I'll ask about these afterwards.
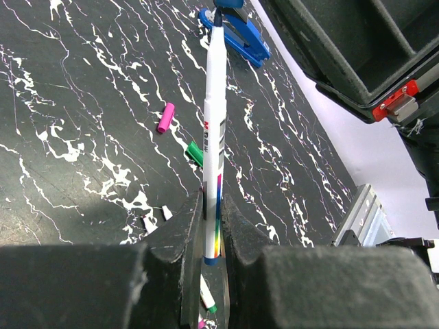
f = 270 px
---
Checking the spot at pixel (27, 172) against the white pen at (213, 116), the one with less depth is the white pen at (213, 116).
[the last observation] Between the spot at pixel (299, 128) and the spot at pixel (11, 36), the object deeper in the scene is the spot at pixel (299, 128).
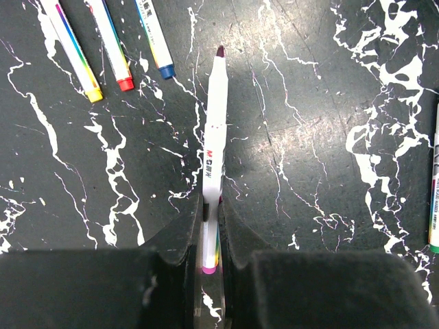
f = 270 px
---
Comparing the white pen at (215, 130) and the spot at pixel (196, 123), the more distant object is the spot at pixel (196, 123).
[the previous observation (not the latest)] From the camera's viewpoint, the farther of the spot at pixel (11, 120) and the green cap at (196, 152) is the green cap at (196, 152).
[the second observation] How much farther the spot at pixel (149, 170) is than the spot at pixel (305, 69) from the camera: 3.0 centimetres.
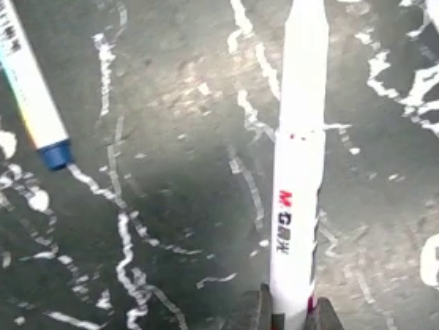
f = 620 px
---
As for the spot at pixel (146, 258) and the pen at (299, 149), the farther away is the spot at pixel (146, 258).
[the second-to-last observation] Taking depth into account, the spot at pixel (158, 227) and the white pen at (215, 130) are 13.6 centimetres apart.
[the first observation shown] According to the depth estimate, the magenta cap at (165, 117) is 33.9 centimetres from the camera.
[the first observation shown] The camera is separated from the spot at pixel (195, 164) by 35.5 centimetres.
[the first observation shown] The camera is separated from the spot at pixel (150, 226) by 28.3 centimetres.
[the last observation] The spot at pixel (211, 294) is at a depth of 22.6 centimetres.
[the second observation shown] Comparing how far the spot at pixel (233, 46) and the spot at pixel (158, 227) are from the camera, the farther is the spot at pixel (158, 227).
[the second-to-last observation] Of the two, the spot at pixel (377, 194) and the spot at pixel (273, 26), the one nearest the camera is the spot at pixel (273, 26).
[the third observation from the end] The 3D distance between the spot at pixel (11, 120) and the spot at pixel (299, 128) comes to 48.2 centimetres.
